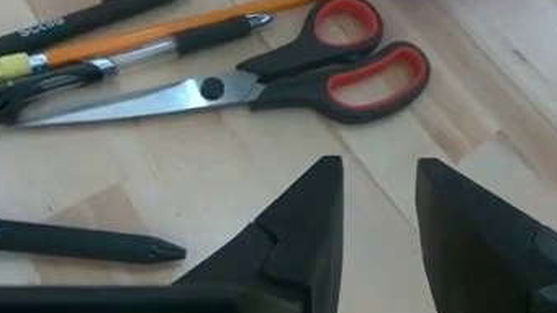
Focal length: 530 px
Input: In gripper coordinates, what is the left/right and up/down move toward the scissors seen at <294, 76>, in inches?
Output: Move the gripper 1.2 inches to the left and 1.2 inches down.
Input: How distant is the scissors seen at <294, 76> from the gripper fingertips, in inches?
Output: My estimate: 6.1 inches.
